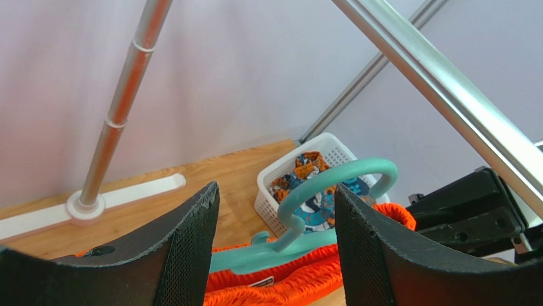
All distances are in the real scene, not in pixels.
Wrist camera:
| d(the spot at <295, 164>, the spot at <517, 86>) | 49 cm |
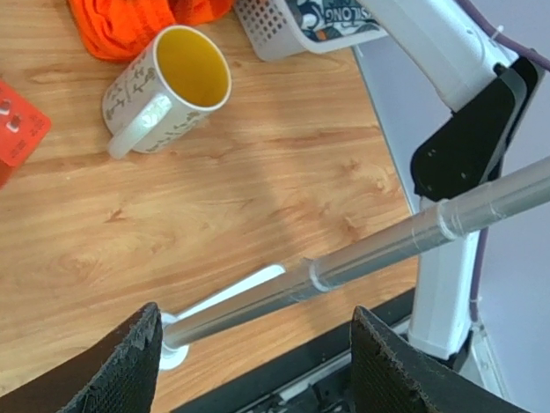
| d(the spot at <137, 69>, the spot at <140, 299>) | 23 cm |
